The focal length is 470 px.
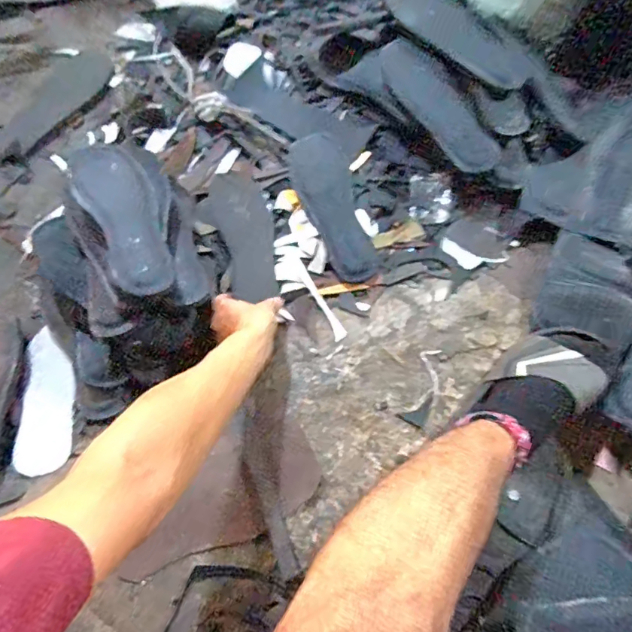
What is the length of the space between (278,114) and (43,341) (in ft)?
1.65

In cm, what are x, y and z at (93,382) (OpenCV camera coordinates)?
(-28.3, 8.5, 59.9)

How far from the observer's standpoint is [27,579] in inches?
8.40

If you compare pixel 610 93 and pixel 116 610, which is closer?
pixel 116 610

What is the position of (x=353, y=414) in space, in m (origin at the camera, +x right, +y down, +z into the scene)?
(0.047, 0.123, 0.592)

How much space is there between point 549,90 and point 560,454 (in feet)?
1.89

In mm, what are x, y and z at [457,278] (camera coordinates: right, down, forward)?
(205, -55, 680)

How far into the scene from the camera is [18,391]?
0.61 m

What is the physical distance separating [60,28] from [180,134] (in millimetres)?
330

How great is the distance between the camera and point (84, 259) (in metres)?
0.60

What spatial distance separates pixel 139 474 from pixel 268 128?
618 millimetres

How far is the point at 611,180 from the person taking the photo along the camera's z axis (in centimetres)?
69.7

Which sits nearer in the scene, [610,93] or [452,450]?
[452,450]

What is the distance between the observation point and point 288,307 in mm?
684

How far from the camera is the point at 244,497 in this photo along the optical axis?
1.786 feet

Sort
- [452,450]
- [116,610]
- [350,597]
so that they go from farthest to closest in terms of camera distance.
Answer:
[116,610] > [452,450] > [350,597]

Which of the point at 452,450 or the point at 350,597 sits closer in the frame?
the point at 350,597

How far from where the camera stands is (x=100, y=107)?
0.80 metres

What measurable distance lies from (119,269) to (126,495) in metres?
0.32

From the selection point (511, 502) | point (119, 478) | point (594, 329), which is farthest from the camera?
point (594, 329)

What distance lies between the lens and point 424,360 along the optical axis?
61.5 centimetres

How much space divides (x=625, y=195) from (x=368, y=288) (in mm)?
394

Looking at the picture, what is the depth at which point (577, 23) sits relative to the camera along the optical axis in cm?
78.9
